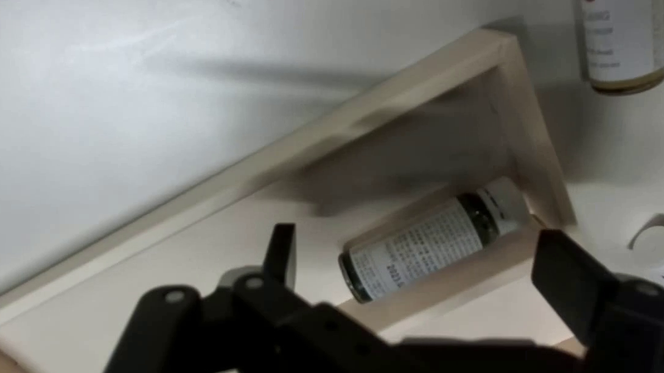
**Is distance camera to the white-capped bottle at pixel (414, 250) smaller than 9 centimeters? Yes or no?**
no

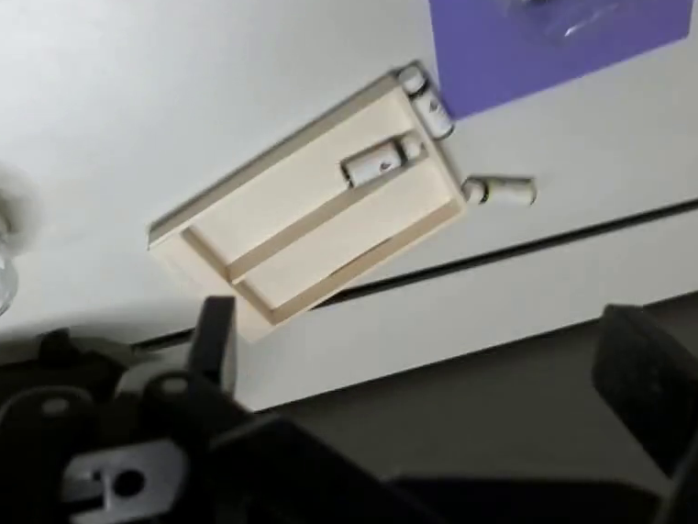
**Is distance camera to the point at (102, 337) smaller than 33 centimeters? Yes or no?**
no

